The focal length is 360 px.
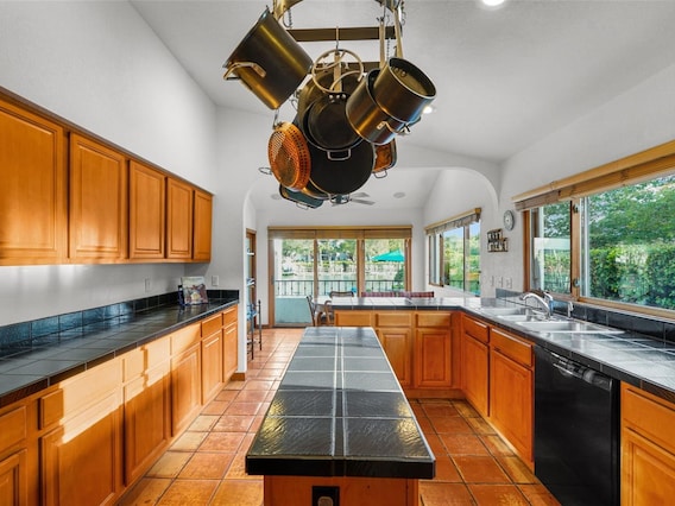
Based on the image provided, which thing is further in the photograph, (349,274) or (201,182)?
(349,274)

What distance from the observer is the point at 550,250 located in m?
3.26

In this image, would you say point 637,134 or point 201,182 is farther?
point 201,182

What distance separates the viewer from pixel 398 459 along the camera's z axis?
0.88 metres

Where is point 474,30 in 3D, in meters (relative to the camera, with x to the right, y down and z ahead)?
(0.75, -1.23, 2.02)

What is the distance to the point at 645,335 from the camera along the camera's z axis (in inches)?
84.6

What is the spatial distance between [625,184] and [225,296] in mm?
3619

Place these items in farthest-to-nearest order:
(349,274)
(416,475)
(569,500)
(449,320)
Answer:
(349,274) → (449,320) → (569,500) → (416,475)

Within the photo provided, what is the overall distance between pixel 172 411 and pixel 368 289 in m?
5.14

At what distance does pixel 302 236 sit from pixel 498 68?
509 centimetres

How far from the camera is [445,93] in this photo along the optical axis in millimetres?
2762

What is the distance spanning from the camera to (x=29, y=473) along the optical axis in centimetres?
138

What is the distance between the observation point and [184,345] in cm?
273

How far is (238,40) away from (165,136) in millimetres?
951

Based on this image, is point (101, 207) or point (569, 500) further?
point (101, 207)

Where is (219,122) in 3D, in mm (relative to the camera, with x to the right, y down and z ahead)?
(-1334, -1463, 4083)

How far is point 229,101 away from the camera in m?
3.88

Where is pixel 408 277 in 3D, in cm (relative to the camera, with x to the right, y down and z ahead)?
(141, 49, 735)

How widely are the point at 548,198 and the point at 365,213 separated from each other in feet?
14.1

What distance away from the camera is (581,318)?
2.70 m

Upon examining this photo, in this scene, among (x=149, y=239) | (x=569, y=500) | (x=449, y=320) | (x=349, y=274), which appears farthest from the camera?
(x=349, y=274)

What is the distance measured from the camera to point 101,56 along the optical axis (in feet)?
7.14

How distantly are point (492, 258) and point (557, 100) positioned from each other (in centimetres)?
201
